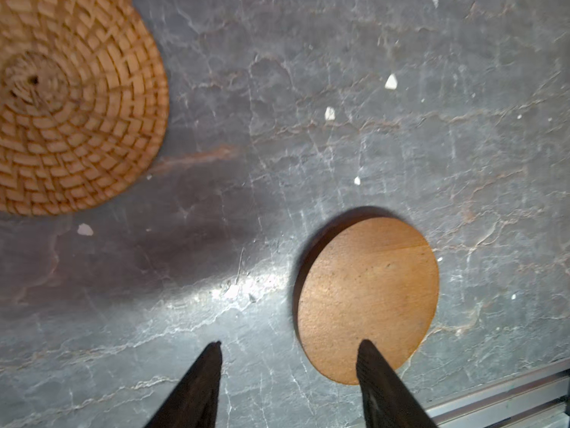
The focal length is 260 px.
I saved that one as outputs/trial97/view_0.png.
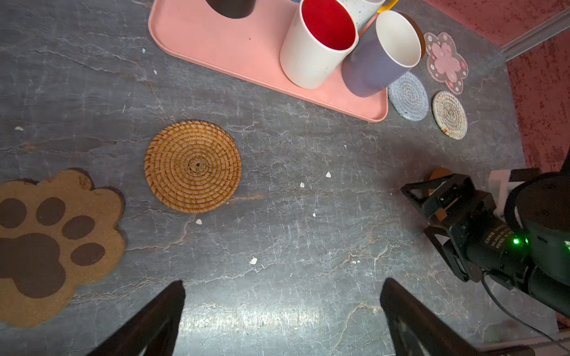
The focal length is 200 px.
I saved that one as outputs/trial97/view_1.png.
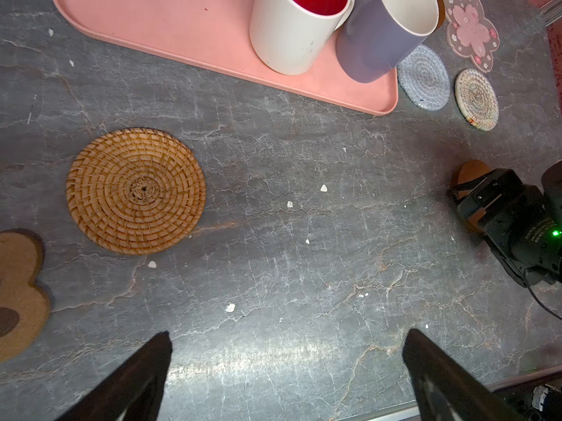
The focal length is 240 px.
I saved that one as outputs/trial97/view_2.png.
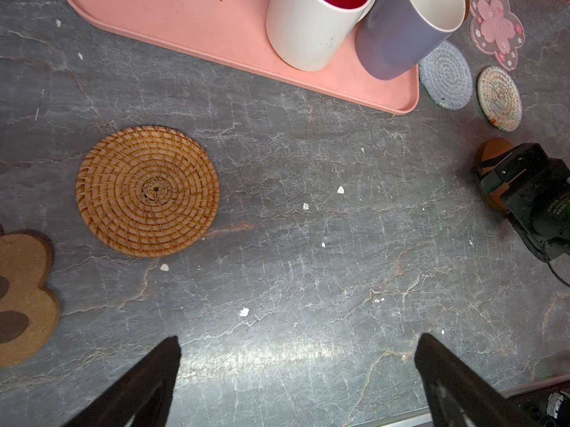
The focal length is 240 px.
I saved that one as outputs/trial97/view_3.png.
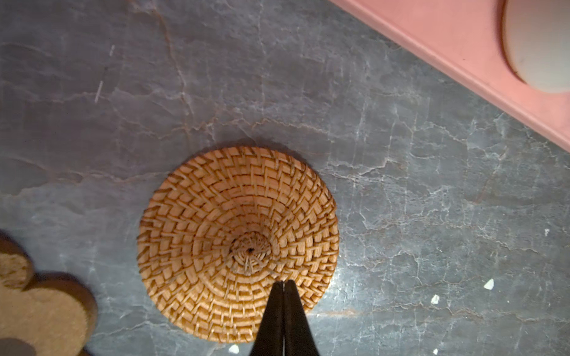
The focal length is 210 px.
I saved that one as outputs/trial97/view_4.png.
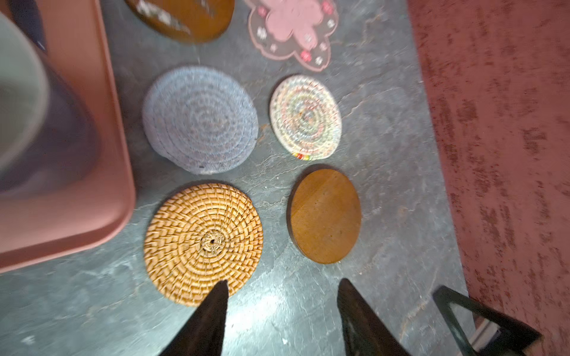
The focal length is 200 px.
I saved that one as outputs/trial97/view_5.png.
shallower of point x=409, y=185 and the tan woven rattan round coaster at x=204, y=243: the tan woven rattan round coaster at x=204, y=243
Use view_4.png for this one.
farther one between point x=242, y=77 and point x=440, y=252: point x=440, y=252
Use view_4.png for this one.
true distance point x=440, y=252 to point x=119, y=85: 21 cm
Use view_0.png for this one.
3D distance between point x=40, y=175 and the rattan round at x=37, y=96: 3 cm
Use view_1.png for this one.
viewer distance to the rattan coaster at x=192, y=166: 24 cm
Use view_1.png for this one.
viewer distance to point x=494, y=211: 25 cm
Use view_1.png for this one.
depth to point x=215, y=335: 22 cm
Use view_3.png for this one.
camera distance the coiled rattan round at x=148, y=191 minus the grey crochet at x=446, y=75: -13 cm
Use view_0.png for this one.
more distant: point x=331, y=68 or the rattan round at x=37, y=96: point x=331, y=68
